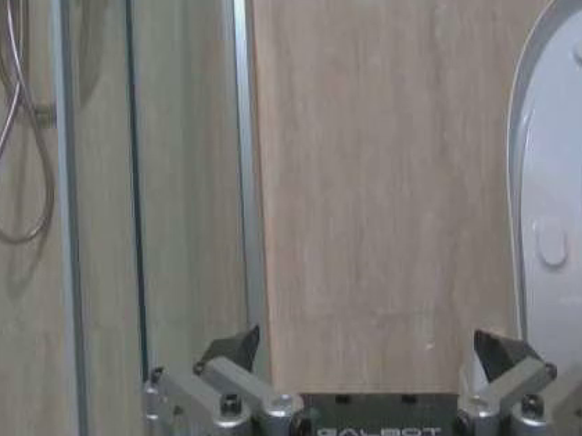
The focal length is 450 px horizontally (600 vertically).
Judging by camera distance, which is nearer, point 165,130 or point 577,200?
point 577,200

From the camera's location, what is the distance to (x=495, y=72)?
0.781 m

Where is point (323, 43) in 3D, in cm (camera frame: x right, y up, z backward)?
(6.1, 25.0, -85.1)

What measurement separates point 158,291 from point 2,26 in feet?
2.344

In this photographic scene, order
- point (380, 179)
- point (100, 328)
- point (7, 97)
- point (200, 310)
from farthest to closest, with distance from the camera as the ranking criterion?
point (7, 97) > point (380, 179) > point (200, 310) > point (100, 328)

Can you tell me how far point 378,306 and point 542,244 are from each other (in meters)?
0.369

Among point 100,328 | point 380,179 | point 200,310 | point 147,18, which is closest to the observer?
point 100,328

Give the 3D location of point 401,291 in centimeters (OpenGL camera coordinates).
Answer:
(19.7, -9.9, -79.5)

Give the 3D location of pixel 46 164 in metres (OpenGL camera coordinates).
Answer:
(-0.487, 0.083, -0.967)

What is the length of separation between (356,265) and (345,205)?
0.278ft

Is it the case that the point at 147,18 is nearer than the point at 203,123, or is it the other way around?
the point at 147,18

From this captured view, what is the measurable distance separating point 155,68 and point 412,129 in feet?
1.514

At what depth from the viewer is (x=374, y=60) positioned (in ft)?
2.722

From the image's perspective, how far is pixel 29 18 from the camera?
97.3 centimetres

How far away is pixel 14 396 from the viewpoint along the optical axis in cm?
97.4

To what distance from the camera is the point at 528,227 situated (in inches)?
18.92

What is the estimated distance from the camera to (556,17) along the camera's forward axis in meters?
0.553

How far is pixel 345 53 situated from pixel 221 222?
0.333 m

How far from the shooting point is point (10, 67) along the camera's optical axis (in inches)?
38.72

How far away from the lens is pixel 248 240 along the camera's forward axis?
2.715 feet

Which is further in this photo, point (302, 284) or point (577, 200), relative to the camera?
point (302, 284)

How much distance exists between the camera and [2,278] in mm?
989

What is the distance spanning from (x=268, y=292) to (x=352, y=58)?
0.366 m
